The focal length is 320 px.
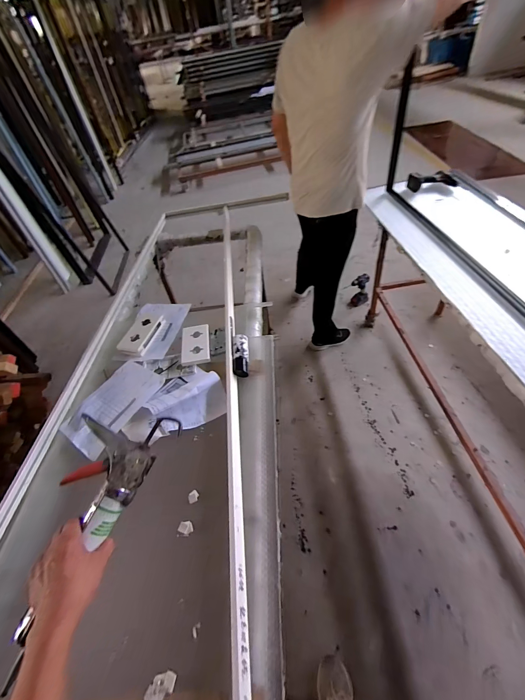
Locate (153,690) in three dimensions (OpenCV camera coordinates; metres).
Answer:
(-0.188, 0.585, 0.550)

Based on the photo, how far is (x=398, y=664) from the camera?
1124 millimetres

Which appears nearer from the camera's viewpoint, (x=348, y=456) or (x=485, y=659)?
(x=485, y=659)

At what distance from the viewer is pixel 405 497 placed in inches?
57.73

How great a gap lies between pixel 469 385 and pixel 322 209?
1.31m

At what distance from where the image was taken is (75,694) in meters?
0.54

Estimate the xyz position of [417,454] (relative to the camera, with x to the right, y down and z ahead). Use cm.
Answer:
(77.1, 52.0, 159.3)

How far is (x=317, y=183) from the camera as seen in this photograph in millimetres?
1493

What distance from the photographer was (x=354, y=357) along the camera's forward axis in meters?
2.06

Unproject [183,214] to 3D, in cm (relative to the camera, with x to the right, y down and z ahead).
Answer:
(-45.7, -78.1, 184.7)

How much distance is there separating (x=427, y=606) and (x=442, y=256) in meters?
1.32

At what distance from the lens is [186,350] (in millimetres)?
1068

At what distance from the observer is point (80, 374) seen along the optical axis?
1.09m

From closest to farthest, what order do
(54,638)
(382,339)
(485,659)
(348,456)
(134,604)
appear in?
(54,638) < (134,604) < (485,659) < (348,456) < (382,339)

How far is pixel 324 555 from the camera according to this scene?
4.518ft

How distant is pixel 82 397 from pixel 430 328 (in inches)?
82.31

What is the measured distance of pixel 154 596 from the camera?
2.102 feet

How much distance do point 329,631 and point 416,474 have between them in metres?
0.75

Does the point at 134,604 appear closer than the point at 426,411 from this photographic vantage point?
Yes

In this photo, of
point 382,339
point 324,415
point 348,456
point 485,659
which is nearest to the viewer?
point 485,659

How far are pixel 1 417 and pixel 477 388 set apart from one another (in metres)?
2.40

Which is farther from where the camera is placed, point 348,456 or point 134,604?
point 348,456

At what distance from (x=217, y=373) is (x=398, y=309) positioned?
1647mm
